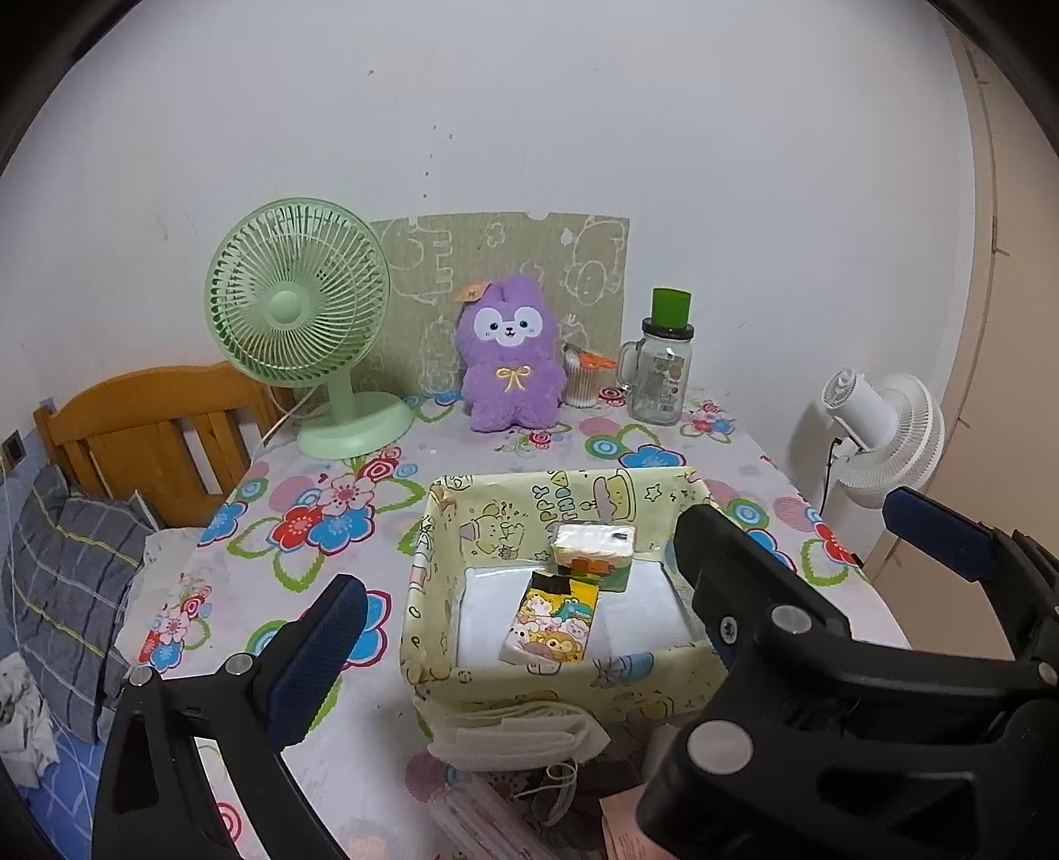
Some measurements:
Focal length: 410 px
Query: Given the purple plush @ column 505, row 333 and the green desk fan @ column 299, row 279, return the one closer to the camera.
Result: The green desk fan
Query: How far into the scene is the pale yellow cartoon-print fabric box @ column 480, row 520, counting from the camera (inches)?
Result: 11.6 inches
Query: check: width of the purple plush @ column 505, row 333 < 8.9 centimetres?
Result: No
